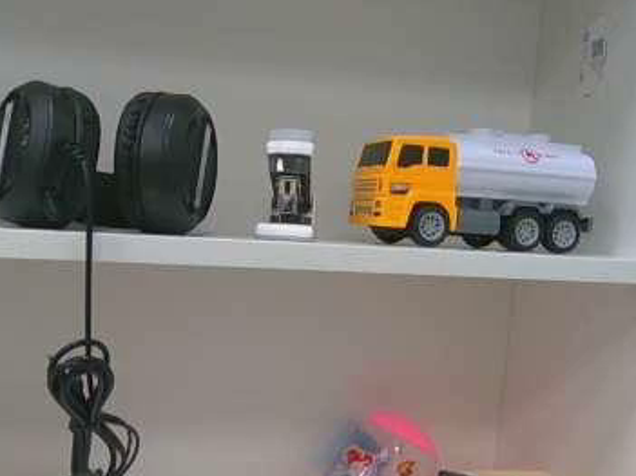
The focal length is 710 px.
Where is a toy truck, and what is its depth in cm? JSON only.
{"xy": [477, 185], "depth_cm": 56.9}
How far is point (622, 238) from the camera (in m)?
0.62
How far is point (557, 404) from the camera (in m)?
0.70
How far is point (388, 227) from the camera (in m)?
0.56
